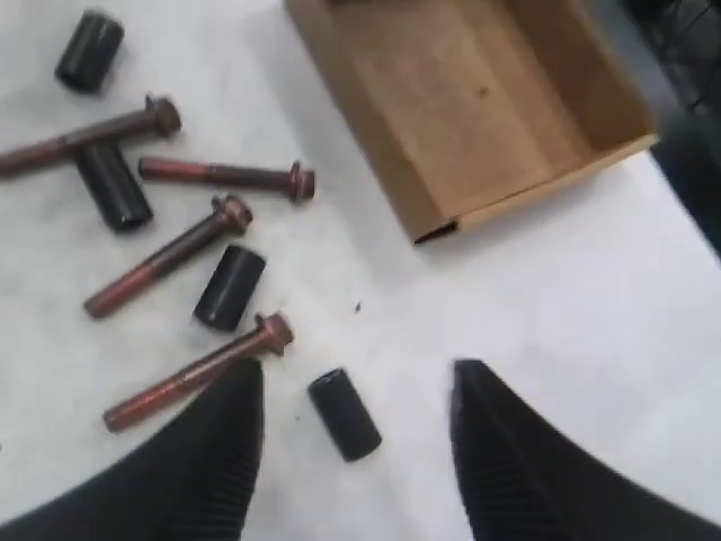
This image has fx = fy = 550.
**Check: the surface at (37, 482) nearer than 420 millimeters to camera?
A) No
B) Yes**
B

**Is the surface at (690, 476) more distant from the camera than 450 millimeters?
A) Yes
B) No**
B

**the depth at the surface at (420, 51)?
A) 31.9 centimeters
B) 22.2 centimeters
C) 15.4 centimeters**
A

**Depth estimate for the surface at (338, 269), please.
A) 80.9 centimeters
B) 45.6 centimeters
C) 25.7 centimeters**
C

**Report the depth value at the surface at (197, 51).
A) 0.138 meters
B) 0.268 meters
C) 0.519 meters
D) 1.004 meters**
B

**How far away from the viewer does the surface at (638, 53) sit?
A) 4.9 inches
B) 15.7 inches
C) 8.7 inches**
B

